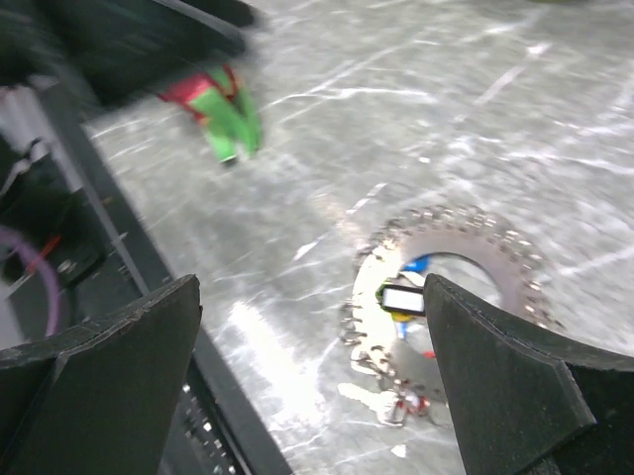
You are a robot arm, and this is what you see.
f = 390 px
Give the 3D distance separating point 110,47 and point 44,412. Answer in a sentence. My estimate is 167 millimetres.
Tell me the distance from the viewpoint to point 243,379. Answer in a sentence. It's roughly 326 millimetres from the lens.
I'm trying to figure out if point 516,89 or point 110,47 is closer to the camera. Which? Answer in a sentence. Point 110,47 is nearer.
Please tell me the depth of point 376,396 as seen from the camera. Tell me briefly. Depth: 295 millimetres.
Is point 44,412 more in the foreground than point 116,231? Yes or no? yes
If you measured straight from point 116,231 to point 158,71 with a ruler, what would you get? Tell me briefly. Close to 299 millimetres.
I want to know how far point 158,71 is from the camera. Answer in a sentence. Its depth is about 184 millimetres.
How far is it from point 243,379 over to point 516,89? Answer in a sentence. I get 365 millimetres.
